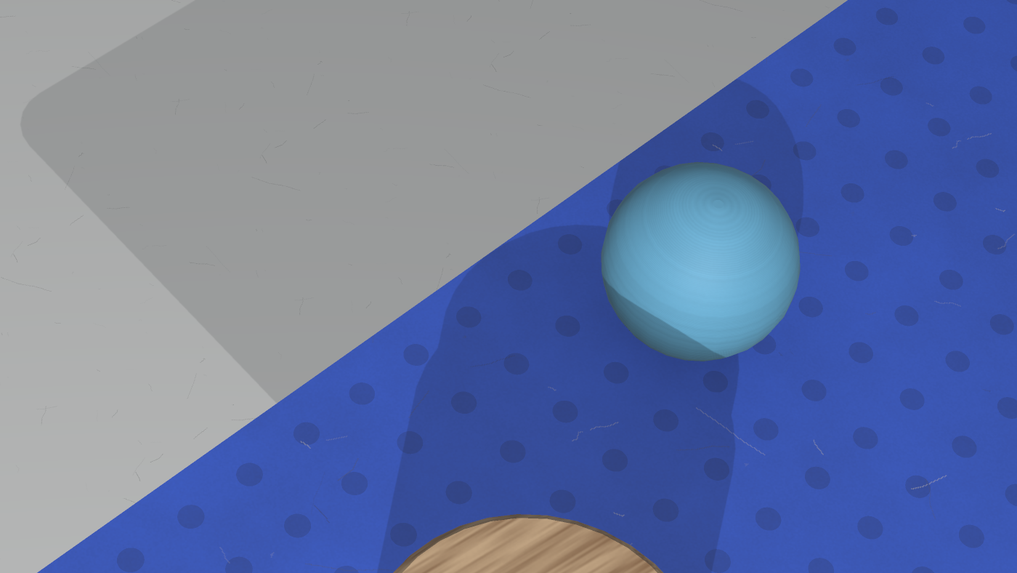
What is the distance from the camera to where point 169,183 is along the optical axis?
1.545m

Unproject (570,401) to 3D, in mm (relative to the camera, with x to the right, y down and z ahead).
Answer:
(18, 33, 684)

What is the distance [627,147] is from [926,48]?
32.72 inches

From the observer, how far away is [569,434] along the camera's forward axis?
0.678m

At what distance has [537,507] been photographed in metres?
0.664

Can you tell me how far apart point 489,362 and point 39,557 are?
2.502 feet

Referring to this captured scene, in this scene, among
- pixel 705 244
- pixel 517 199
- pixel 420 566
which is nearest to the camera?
pixel 420 566

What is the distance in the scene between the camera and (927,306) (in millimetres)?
716

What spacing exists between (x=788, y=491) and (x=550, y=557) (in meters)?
0.168

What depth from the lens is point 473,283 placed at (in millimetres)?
703

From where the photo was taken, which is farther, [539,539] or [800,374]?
[800,374]

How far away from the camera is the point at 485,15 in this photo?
165.2cm

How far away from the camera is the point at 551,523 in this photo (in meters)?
0.527

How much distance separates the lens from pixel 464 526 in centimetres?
52.6

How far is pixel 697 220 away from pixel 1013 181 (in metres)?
0.141

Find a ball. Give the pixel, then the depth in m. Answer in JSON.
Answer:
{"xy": [700, 261], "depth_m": 0.653}

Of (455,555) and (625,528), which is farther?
(625,528)

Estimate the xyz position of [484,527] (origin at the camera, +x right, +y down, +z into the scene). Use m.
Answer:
(-0.005, 0.053, 0.525)
